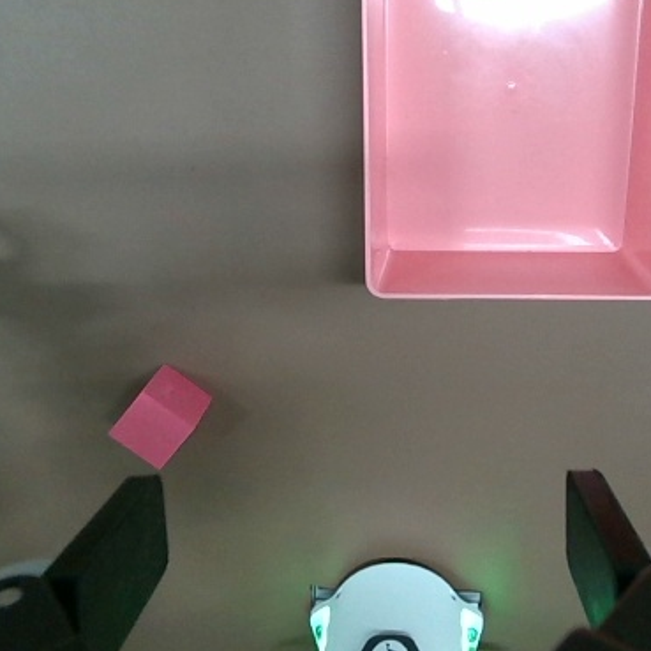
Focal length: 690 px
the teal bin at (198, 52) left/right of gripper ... no teal bin visible
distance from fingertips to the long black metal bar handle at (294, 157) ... no long black metal bar handle in this image
the pink bin at (512, 277) forward offset from the jaw tips along the tool axis ... 0.419 m
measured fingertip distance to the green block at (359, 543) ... not found
